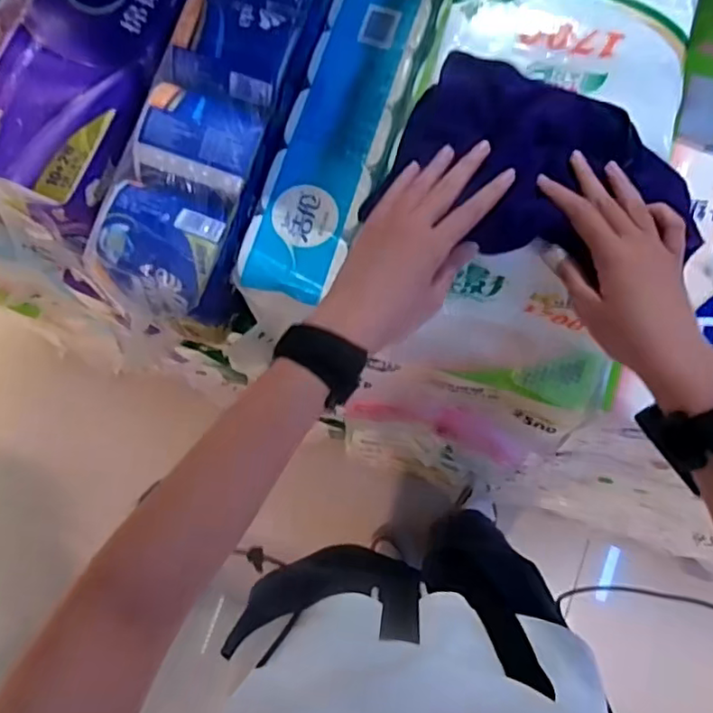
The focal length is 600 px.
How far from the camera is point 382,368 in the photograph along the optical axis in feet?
1.953

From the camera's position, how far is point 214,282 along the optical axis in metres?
0.551

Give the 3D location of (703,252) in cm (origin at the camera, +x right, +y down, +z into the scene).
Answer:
(32.9, -9.8, 56.3)

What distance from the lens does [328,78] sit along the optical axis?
61.2 centimetres

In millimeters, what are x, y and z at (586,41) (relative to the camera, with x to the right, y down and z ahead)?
(183, -249, 485)

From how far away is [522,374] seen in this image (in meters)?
0.539

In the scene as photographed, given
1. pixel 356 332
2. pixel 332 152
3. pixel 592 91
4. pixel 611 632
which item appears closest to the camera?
pixel 356 332

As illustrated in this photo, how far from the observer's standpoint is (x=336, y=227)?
0.574 meters

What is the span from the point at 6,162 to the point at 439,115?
15.35 inches

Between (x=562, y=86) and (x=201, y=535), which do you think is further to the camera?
(x=562, y=86)

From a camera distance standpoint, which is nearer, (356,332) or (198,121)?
(356,332)

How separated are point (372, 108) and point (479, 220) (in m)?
0.229

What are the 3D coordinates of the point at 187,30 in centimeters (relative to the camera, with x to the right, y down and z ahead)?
(-14.9, -28.7, 55.1)

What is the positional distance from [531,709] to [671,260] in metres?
0.309

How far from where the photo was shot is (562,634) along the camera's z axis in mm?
496

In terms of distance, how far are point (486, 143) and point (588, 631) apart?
139.3cm

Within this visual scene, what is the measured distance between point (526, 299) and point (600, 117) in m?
0.145

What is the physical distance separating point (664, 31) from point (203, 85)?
0.391m

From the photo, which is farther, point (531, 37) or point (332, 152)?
point (332, 152)

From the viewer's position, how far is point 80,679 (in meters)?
0.286

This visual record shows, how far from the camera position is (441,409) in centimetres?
66.5

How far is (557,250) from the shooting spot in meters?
0.434

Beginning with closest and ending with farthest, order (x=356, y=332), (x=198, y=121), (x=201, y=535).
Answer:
(x=201, y=535), (x=356, y=332), (x=198, y=121)
